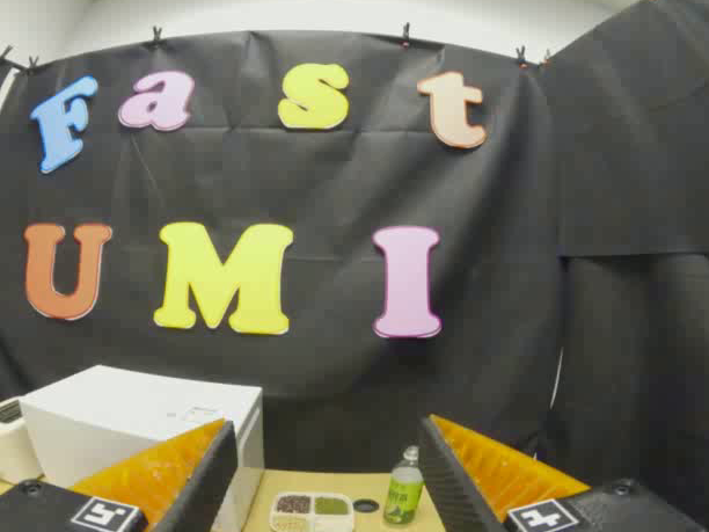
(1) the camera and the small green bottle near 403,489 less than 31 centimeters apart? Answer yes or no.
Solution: no
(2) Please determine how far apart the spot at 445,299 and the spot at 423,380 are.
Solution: about 24 centimeters
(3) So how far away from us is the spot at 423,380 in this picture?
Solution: about 90 centimeters
